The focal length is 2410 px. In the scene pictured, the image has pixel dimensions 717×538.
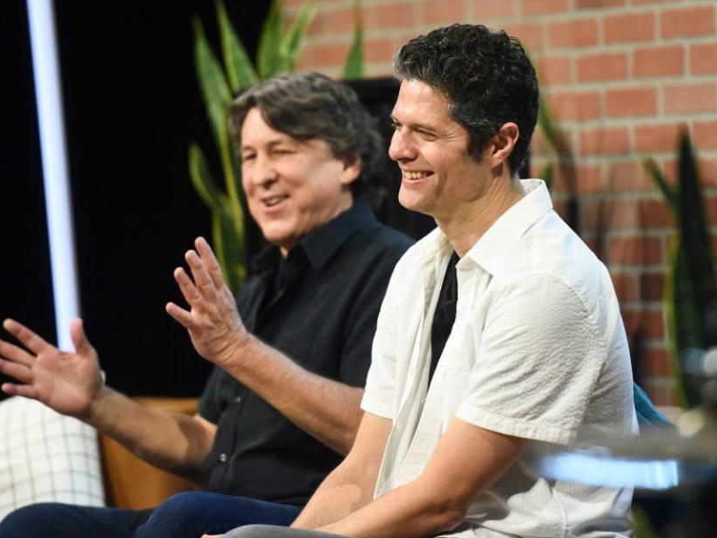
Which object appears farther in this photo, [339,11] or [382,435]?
[339,11]

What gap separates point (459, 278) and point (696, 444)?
1662 mm

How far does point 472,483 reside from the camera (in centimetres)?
335

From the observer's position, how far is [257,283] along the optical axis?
517 cm

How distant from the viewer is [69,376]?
194 inches

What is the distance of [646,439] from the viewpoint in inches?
83.4

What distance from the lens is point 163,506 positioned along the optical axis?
4056mm

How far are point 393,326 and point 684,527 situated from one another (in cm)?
193

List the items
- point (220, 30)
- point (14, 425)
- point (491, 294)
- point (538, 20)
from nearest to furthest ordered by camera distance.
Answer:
1. point (491, 294)
2. point (14, 425)
3. point (538, 20)
4. point (220, 30)

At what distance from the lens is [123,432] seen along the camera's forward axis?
16.4 ft

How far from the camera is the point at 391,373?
4001mm

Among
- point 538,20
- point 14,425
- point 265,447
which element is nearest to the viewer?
point 265,447

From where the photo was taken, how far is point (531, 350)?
10.9 feet

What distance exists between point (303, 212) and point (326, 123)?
0.20m

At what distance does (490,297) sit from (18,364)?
1.69 metres

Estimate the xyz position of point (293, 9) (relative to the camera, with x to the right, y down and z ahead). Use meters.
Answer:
(-0.21, -0.84, 7.85)

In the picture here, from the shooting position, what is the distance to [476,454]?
11.0 ft

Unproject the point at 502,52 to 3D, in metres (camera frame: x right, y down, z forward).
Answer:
(0.22, -0.33, 3.64)

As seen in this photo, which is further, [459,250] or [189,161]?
[189,161]

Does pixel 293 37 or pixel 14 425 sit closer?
pixel 14 425

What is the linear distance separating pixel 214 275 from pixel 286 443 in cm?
46

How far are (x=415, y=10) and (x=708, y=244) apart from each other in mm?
1899

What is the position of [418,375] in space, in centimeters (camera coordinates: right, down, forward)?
(9, 17, 376)
